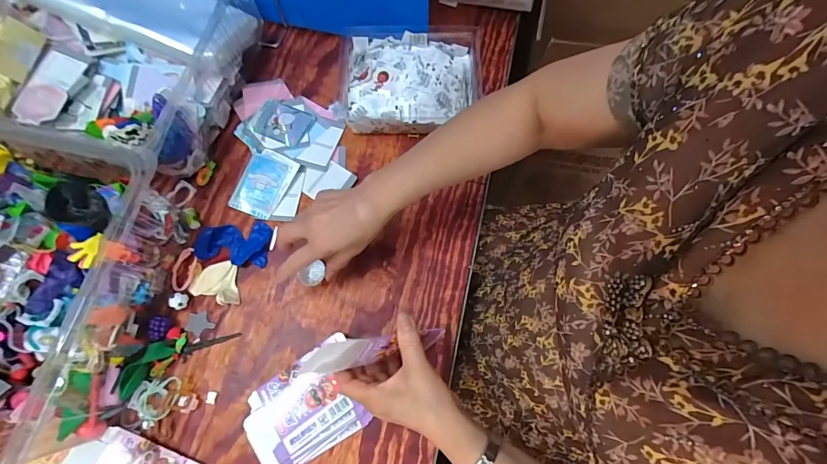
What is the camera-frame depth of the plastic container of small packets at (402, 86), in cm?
57.4
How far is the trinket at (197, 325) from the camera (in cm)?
49.5
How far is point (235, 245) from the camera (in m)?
0.522
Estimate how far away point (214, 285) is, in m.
0.495
